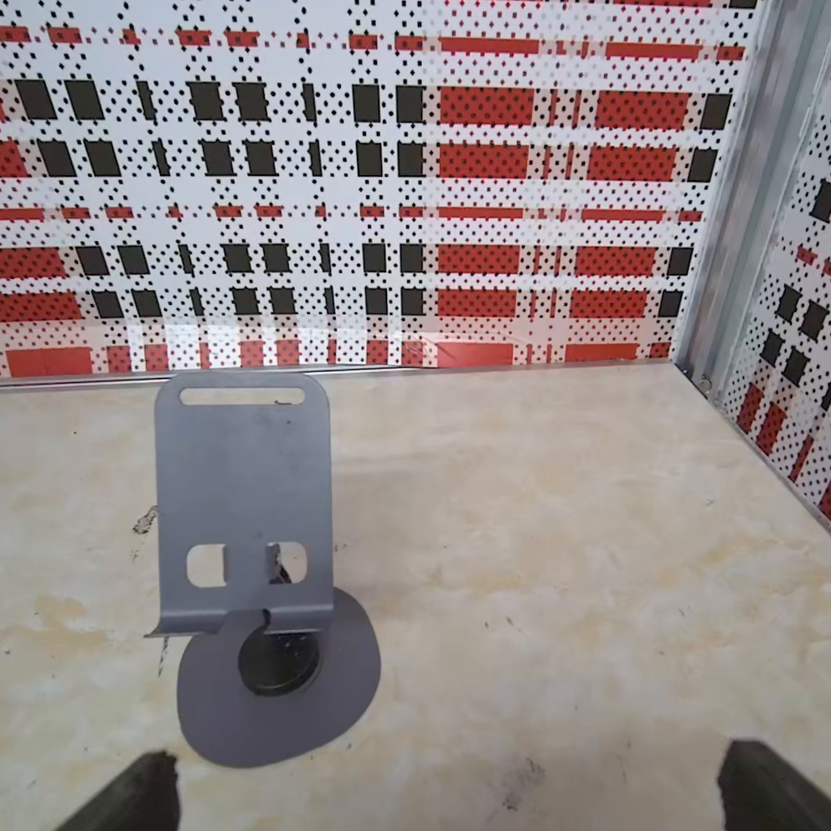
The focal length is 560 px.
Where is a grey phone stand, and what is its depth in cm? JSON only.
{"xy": [281, 658], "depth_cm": 23.9}
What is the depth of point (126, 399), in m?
0.41
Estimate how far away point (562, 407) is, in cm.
41.8
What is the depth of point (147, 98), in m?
0.39
